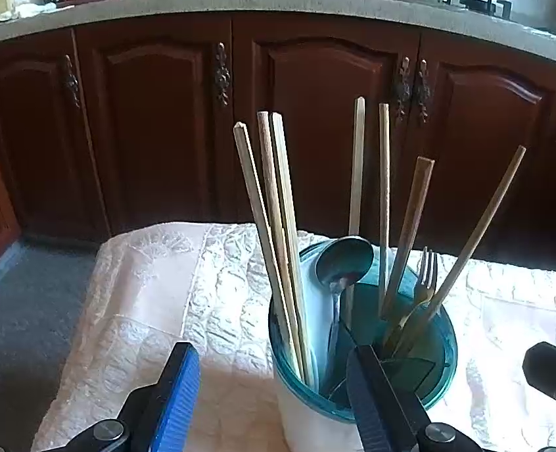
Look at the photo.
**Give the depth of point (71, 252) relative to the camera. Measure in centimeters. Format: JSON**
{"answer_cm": 125.9}

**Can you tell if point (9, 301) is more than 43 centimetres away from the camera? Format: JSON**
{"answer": true}

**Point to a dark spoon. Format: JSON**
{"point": [344, 260]}

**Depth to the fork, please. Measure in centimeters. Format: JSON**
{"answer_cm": 25.8}

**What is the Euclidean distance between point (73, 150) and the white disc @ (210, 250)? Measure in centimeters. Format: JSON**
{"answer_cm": null}

